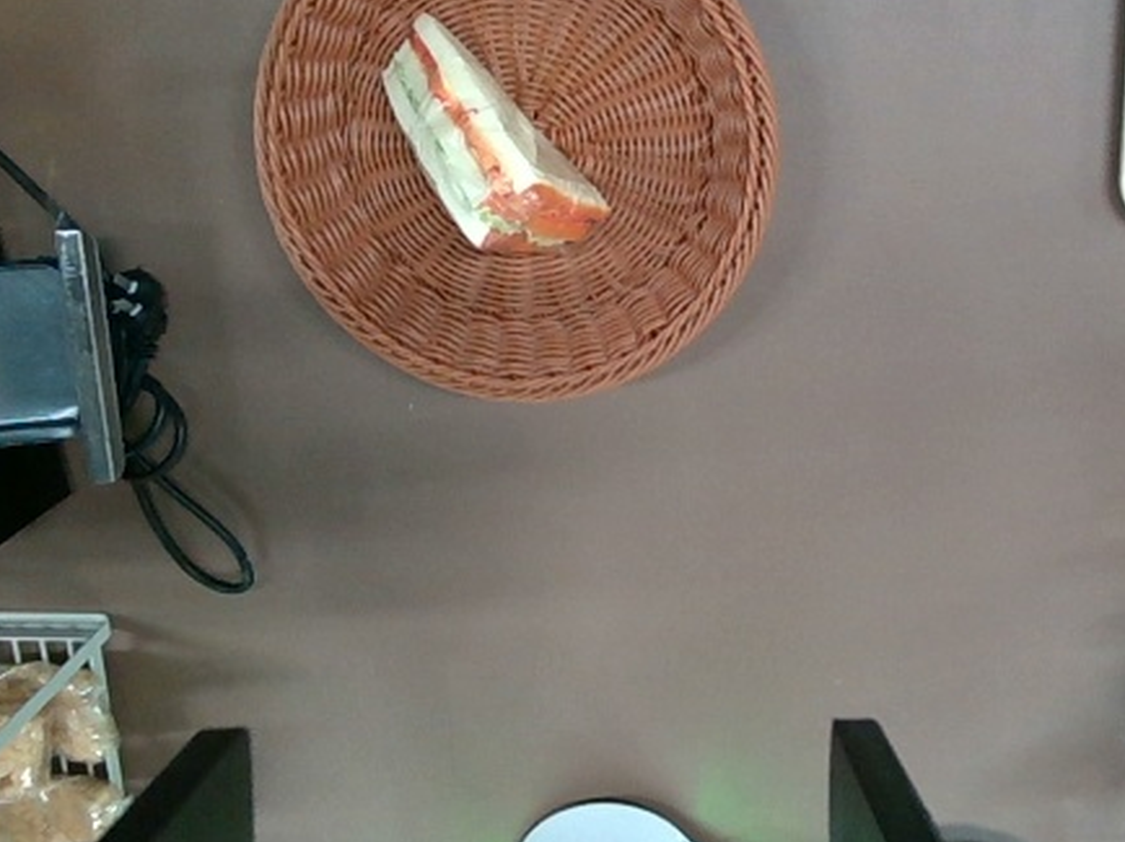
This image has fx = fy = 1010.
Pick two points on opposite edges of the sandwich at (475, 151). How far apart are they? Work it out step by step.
True span ≈ 14.3 cm
Edge pixels: (390, 60), (561, 244)
Span in the image = √((561 - 390)² + (244 - 60)²) = 251 px
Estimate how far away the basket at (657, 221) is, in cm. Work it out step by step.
True span ≈ 29.1 cm
Edge pixels: (255, 134), (776, 134)
Span in the image = 776 - 255 = 521 px
Depth = focal length · true span / span in the image = 1010 · 29.1 / 521 = 56.4 cm
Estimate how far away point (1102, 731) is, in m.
0.732
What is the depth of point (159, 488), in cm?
68.0
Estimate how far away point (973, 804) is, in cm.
75.1
